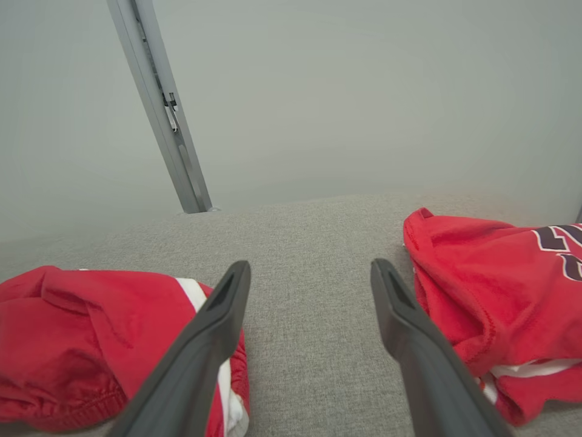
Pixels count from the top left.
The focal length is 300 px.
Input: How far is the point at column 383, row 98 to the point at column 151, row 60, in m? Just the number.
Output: 0.474
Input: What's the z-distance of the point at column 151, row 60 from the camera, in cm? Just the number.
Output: 62.3
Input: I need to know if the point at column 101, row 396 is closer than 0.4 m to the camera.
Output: Yes.
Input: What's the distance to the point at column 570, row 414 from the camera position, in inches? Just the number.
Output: 5.8
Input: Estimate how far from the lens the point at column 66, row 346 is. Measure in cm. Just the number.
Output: 16.3
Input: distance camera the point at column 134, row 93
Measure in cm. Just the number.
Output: 64.1
